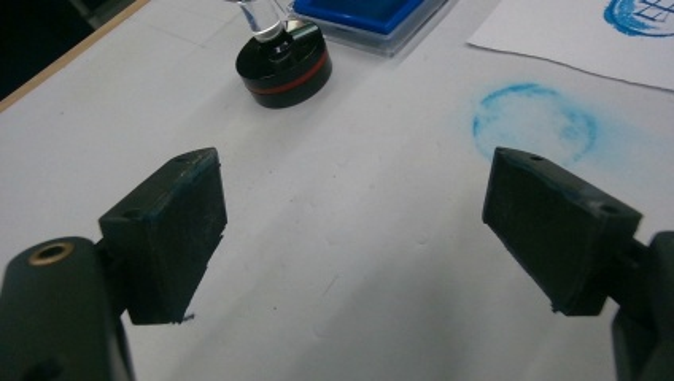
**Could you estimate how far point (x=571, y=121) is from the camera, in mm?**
140 mm

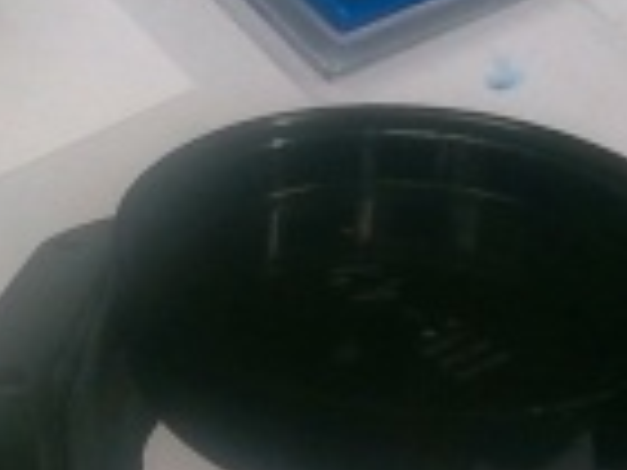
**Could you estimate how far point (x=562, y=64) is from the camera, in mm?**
253 mm

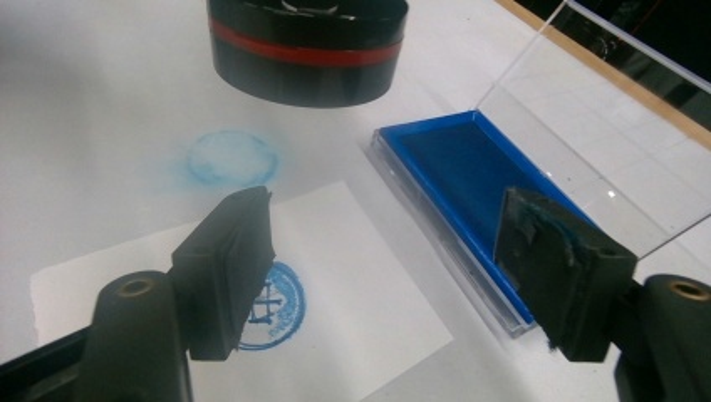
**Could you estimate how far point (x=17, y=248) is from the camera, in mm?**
150 mm

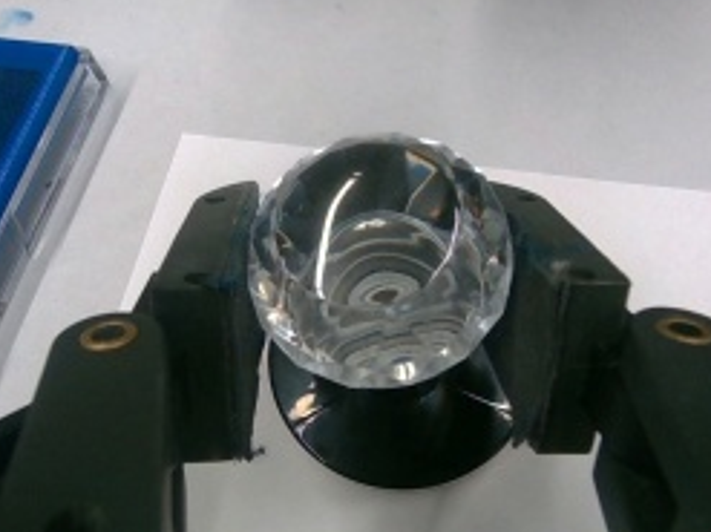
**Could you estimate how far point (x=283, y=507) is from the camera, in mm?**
129 mm

